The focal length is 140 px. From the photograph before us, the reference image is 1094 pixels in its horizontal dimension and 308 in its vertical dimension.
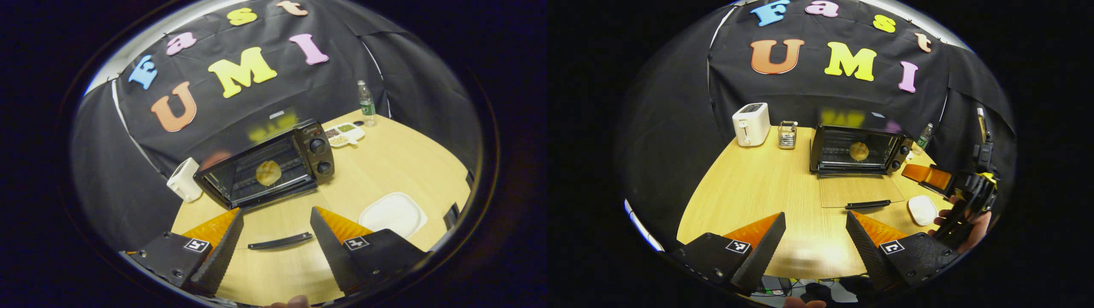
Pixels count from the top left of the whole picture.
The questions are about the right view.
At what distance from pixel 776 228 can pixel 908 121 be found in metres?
1.066

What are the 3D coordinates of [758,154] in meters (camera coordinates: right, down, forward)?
(-0.239, -0.018, 0.490)

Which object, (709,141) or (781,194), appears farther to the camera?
(709,141)

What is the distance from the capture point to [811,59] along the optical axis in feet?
1.799

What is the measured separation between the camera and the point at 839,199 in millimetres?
366

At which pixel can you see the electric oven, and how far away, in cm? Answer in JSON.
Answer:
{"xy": [857, 143], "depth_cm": 44.2}

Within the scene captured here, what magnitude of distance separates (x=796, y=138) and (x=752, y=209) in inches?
15.72

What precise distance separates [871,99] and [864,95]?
0.181 ft

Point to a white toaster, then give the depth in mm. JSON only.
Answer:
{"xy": [752, 124], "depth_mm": 446}

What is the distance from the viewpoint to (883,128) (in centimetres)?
36.5

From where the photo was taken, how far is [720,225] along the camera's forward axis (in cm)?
23.5

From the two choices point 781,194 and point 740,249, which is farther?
point 781,194

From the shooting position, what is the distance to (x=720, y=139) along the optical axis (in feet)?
2.298

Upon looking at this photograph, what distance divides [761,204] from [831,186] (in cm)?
21.1

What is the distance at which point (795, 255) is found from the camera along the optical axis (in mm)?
219

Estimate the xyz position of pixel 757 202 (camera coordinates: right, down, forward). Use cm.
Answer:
(-16.7, 13.6, 32.2)

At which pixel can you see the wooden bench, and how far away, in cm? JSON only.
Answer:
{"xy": [752, 183], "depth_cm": 37.1}

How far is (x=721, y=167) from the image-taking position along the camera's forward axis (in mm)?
400

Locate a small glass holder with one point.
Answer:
[787,134]

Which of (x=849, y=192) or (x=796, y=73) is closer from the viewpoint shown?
(x=849, y=192)

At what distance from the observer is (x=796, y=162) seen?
1.561 ft
